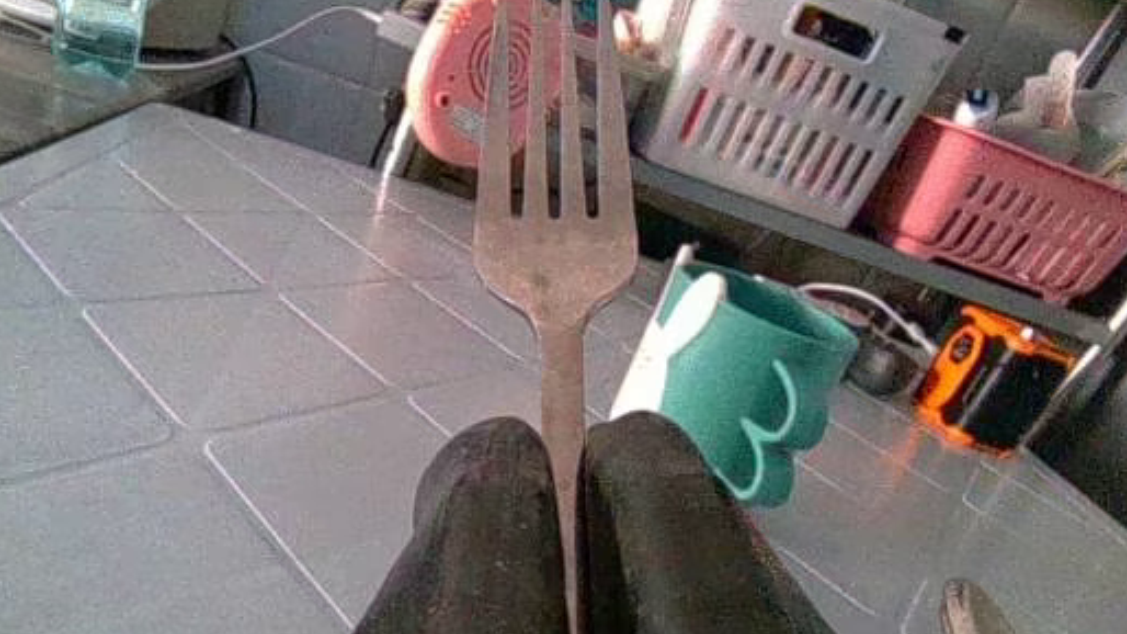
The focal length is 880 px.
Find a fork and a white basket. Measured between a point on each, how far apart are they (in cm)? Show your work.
Fork: at (562, 264), depth: about 12.8 cm
White basket: at (790, 97), depth: about 78.7 cm
Gap in the image plane: about 36.3 cm
Depth gap = 78.7 - 12.8 = 65.9 cm
Total distance = sqrt(gap in the image plane^2 + depth gap^2) = sqrt(36.3^2 + 65.9^2) = 75.2 cm
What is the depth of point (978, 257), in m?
0.869
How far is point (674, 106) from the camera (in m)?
0.791
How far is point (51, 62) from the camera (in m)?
0.751
